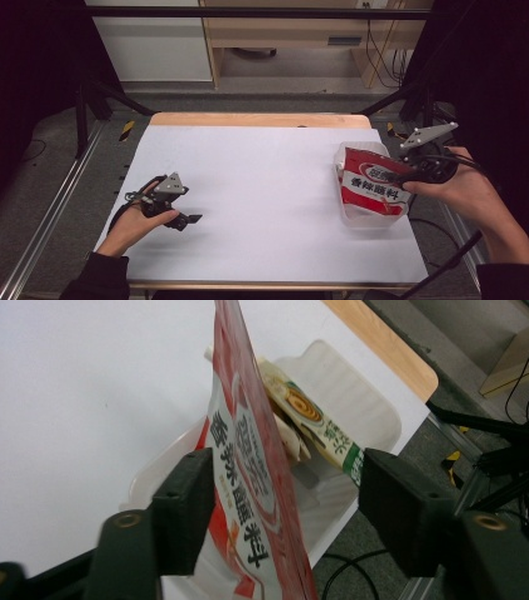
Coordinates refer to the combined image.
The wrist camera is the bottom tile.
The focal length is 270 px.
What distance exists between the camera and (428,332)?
4.477ft

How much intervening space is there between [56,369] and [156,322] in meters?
0.123

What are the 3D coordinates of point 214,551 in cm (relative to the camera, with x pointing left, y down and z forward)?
(4.9, 9.9, 26.7)

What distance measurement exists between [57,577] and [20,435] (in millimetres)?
275

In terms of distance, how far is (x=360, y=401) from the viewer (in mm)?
282

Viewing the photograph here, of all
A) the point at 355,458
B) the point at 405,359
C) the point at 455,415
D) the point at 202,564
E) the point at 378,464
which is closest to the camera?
the point at 378,464

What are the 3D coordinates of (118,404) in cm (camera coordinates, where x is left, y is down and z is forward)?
(15.6, -4.8, 29.1)

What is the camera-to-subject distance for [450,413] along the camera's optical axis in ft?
3.838

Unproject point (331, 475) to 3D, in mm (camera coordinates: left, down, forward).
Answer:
(-80, 31, 323)

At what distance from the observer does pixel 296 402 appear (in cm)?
20.2

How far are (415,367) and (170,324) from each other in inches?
14.87

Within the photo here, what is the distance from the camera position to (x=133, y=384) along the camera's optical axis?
30.1 centimetres

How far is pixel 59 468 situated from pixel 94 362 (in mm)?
121

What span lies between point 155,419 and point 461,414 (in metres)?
1.279

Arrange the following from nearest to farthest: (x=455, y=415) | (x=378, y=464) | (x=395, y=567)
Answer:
(x=378, y=464) → (x=395, y=567) → (x=455, y=415)

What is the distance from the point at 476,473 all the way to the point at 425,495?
1.407 metres

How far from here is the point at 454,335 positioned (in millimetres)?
1402

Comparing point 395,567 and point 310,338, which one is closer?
point 310,338

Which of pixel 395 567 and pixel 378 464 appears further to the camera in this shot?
pixel 395 567

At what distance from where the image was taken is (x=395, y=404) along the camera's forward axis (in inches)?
15.20

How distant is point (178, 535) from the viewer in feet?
0.228

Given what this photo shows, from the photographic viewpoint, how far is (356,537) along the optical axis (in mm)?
1003

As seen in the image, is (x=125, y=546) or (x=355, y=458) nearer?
(x=125, y=546)
